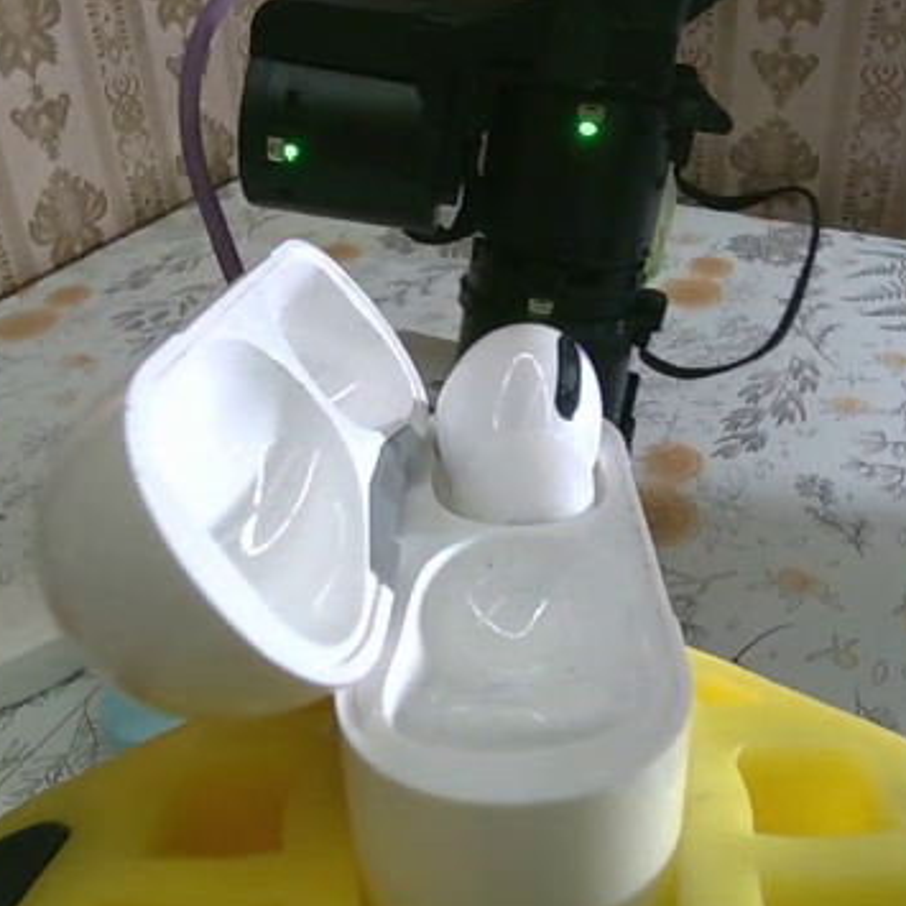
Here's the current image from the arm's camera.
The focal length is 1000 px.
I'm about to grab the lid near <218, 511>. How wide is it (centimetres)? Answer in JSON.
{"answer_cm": 2.4}
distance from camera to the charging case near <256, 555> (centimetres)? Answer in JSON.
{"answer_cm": 6.4}
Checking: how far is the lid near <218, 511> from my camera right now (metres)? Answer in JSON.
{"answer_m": 0.063}
